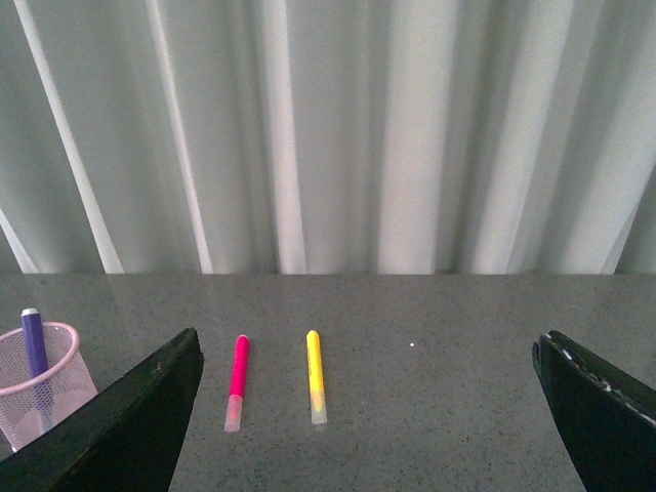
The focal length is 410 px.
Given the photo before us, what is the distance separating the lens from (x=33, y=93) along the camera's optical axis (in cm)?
56.3

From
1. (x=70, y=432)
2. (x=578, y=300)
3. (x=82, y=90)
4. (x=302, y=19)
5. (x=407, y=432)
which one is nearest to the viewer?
(x=70, y=432)

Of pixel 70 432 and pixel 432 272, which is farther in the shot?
pixel 432 272

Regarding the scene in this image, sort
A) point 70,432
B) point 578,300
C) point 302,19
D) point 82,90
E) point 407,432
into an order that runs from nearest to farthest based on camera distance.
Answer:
point 70,432, point 407,432, point 302,19, point 82,90, point 578,300

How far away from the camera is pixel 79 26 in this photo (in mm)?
498

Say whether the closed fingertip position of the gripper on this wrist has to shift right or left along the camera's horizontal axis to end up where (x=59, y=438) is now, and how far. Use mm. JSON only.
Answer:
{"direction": "left", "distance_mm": 51}

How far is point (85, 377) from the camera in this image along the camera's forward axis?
402 millimetres

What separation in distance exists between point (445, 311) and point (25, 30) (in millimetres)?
631

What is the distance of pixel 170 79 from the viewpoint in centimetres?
51.3

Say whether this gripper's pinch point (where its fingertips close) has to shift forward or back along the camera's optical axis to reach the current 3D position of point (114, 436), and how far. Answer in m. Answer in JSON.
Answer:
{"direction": "back", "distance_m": 0.033}

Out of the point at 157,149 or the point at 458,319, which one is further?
the point at 157,149

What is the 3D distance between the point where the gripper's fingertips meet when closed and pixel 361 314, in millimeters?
482

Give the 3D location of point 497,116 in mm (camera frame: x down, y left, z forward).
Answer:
(-187, -234, 562)

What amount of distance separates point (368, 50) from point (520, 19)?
0.19m

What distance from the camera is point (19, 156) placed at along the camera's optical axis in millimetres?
600

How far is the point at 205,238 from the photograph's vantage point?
2.103 feet

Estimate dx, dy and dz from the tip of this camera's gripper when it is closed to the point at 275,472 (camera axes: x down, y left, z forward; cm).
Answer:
(18.2, 5.7, 27.5)

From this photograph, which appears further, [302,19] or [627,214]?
[627,214]

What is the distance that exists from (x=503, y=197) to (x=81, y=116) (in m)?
0.60

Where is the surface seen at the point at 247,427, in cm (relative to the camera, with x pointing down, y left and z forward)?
(18.1, 8.3, 41.7)

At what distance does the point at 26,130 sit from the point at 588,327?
0.84 m

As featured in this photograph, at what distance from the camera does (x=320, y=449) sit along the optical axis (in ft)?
1.29

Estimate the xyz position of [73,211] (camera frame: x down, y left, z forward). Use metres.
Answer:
(-0.066, 0.428, 0.678)

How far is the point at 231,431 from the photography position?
1.355ft

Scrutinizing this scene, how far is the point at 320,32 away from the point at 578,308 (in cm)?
51.5

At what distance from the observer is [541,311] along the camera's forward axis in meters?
0.58

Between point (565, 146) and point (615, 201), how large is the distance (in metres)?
0.11
